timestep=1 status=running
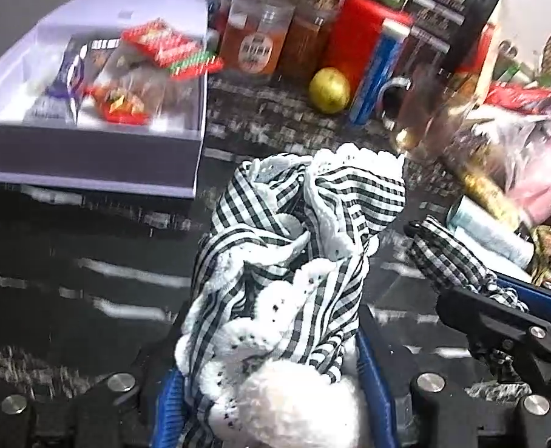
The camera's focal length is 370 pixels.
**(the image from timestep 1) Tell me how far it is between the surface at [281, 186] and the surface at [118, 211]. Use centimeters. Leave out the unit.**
20.6

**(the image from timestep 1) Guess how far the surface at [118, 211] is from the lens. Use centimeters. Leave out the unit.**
26.9

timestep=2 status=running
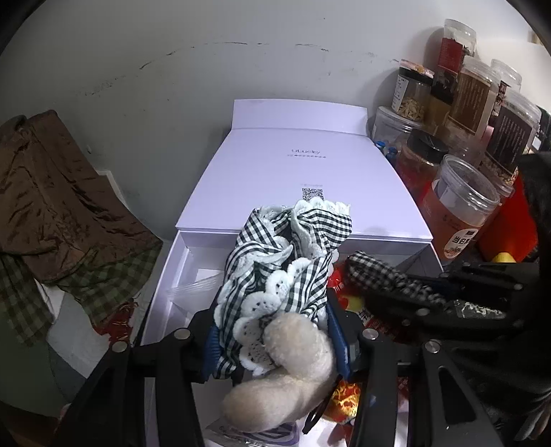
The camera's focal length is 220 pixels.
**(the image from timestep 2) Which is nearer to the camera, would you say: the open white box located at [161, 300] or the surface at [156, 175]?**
open white box located at [161, 300]

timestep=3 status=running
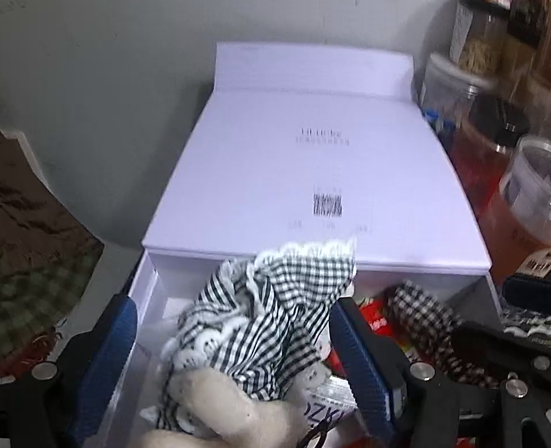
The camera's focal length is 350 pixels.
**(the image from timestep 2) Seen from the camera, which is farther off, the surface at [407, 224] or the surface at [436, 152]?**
surface at [436, 152]

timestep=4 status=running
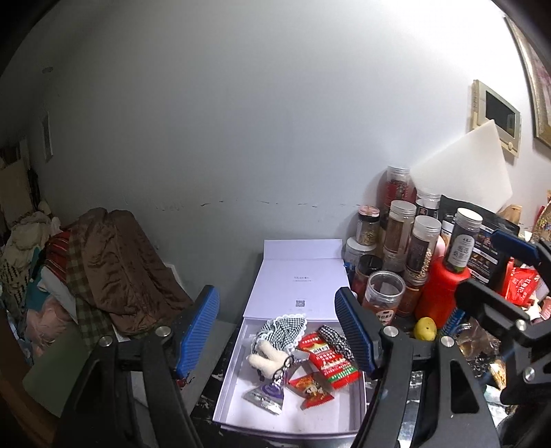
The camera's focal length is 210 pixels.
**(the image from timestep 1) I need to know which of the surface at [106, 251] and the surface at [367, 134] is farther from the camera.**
surface at [367, 134]

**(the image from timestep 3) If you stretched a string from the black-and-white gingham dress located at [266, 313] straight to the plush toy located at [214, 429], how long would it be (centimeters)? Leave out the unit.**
5.1

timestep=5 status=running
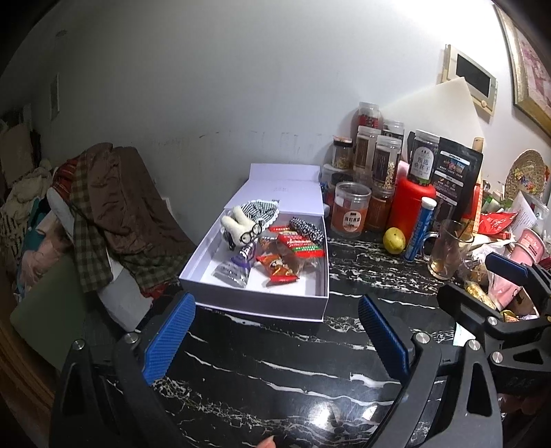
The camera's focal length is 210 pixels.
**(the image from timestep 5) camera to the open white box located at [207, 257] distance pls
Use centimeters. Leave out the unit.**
38.6

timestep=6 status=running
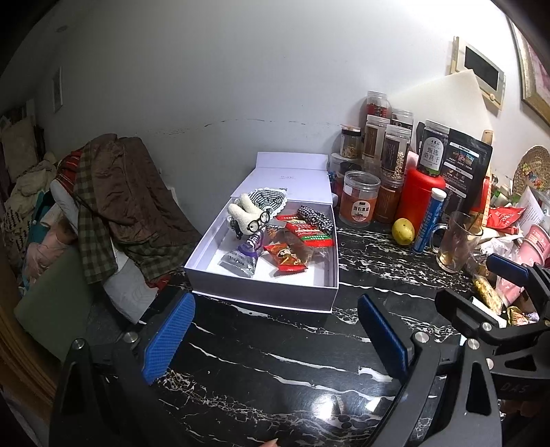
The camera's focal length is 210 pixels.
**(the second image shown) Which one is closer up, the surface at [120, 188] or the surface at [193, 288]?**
surface at [193, 288]

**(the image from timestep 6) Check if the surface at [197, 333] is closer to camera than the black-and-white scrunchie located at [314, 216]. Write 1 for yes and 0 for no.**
1

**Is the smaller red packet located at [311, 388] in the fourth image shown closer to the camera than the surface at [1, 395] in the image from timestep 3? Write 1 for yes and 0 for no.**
0

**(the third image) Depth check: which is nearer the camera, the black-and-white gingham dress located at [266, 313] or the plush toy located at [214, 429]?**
plush toy

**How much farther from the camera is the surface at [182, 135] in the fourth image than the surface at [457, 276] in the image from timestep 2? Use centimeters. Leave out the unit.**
44.3

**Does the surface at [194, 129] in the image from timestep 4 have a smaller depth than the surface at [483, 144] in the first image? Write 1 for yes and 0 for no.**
0

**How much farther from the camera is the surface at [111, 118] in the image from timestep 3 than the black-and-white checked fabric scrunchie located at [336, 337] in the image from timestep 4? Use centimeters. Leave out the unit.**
15.3

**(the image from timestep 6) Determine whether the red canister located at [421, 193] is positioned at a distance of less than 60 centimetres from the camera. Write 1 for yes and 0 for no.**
1

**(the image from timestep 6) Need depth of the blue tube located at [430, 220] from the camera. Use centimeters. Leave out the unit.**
33.4

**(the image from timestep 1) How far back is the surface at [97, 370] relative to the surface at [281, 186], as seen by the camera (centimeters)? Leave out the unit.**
8.2

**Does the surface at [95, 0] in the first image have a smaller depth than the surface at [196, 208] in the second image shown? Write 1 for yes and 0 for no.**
0

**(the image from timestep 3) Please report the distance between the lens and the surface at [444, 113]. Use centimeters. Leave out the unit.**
31.4

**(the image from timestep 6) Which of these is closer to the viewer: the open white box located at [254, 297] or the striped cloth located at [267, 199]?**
open white box

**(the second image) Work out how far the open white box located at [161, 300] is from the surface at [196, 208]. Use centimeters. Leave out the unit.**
8.4

